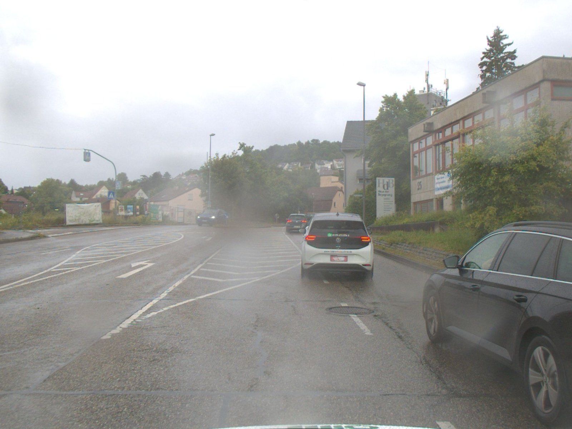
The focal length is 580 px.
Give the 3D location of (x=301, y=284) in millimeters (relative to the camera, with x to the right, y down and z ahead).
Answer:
(349, 1458, 12586)

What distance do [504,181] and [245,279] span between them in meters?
6.95

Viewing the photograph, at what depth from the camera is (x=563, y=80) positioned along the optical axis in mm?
24345

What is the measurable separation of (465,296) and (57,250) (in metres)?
20.2

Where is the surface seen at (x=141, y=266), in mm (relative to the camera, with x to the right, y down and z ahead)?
(-4047, 1376, 16262)

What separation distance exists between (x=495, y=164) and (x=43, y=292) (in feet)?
36.1

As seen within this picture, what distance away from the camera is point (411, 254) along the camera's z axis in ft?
64.7

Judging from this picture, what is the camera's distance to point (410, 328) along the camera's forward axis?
804cm

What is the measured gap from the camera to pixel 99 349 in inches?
258

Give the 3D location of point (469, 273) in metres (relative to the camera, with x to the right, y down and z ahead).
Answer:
(1.94, 0.59, 6.03)

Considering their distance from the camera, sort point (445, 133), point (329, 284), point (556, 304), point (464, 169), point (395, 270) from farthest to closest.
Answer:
point (445, 133) → point (395, 270) → point (464, 169) → point (329, 284) → point (556, 304)

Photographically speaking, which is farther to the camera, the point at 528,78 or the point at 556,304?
the point at 528,78

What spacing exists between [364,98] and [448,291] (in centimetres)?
3557

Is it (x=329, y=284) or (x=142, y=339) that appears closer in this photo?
(x=142, y=339)

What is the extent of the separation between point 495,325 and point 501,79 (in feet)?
81.8

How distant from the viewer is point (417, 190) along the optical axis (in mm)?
38327

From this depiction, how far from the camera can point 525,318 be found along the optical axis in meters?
4.70

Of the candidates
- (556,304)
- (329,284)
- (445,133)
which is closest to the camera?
(556,304)

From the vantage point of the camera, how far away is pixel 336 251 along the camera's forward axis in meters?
13.1

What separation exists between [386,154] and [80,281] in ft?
106

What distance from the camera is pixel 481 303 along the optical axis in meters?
5.58

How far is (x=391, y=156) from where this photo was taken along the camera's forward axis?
45897 millimetres

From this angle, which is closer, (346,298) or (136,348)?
(136,348)
